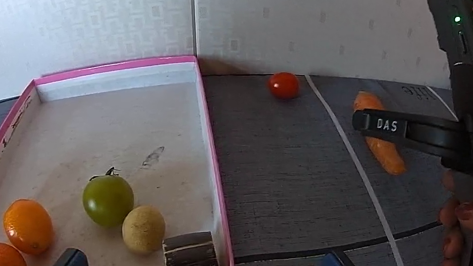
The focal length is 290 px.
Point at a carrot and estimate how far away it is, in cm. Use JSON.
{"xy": [387, 150], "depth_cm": 19.8}
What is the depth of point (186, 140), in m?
0.235
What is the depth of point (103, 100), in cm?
27.9
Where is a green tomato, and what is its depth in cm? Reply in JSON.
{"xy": [108, 201], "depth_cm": 16.5}
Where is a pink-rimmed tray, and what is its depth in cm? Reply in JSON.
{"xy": [217, 197], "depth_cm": 17.0}
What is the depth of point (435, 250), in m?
0.154
